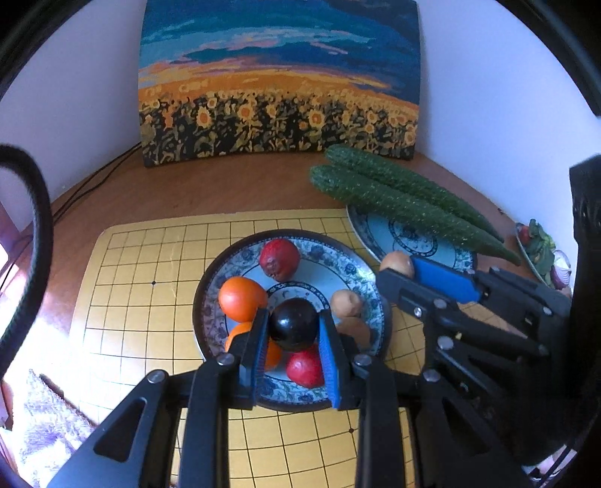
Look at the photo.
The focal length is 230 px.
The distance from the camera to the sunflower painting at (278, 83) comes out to 10.6 in.
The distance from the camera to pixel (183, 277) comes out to 7.2 in.
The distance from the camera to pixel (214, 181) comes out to 10.9 in.
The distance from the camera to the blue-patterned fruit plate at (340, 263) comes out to 7.8 in.
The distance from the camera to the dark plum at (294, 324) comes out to 4.1 in.
